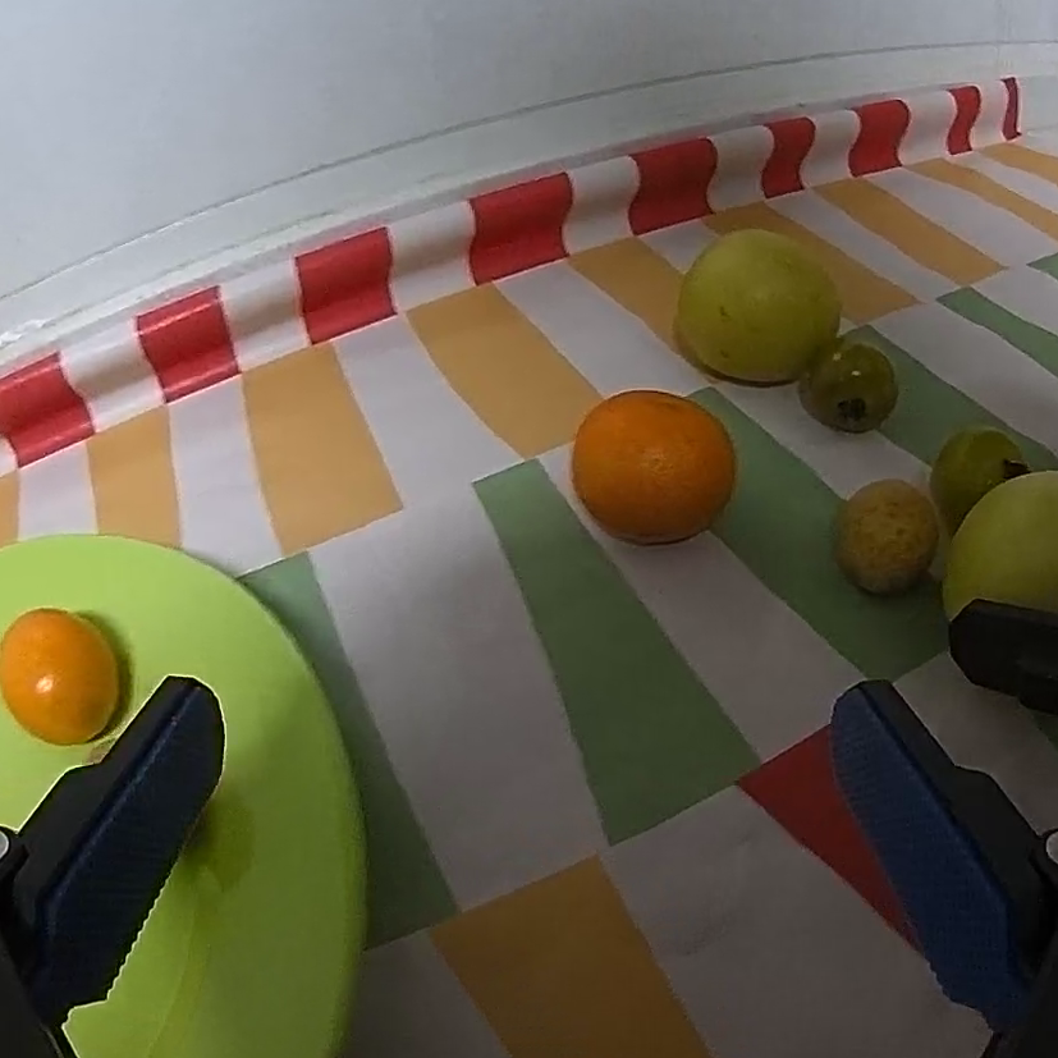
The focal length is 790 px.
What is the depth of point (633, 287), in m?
0.30
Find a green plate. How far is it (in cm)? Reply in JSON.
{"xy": [211, 1044], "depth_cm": 10.6}
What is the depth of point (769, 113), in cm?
33.7
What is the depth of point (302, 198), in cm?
29.0
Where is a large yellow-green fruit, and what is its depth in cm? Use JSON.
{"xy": [759, 305], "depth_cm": 22.3}
